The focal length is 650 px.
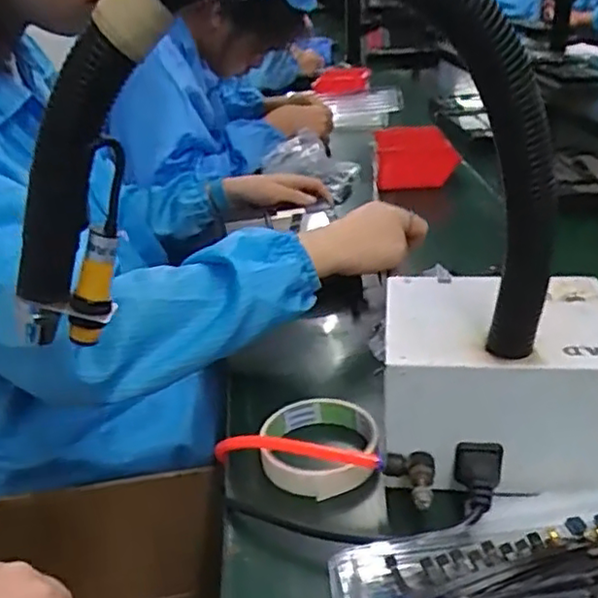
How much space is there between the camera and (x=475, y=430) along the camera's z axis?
399 millimetres

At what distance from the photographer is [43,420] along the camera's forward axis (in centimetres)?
70.7

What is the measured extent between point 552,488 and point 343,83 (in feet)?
3.559

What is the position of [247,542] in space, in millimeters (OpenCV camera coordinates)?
(-33, 155, 407)

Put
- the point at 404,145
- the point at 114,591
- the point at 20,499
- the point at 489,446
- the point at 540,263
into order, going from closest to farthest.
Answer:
the point at 540,263, the point at 489,446, the point at 20,499, the point at 114,591, the point at 404,145

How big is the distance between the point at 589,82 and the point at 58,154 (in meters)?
1.300

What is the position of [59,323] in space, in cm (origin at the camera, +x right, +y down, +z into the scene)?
(-13.3, 1.4, 36.4)

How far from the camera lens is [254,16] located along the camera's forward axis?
0.880 m

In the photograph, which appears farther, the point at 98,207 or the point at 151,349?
the point at 151,349

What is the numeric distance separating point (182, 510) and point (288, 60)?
0.916 m

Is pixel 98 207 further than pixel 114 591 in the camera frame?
No

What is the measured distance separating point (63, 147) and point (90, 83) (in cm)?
4.0

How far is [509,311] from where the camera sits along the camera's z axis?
0.369 m

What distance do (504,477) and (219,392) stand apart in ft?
1.362

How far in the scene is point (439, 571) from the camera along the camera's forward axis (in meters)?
0.340

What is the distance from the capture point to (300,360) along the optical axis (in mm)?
632

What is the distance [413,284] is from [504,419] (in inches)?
4.98

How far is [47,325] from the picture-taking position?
36.3 cm

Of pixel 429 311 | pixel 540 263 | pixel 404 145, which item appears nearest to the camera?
pixel 540 263

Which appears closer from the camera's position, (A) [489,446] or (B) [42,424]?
(A) [489,446]

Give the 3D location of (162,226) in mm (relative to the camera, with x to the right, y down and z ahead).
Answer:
(-186, -98, 897)

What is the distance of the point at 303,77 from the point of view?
1460 millimetres

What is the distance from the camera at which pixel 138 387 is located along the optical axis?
1.692 ft
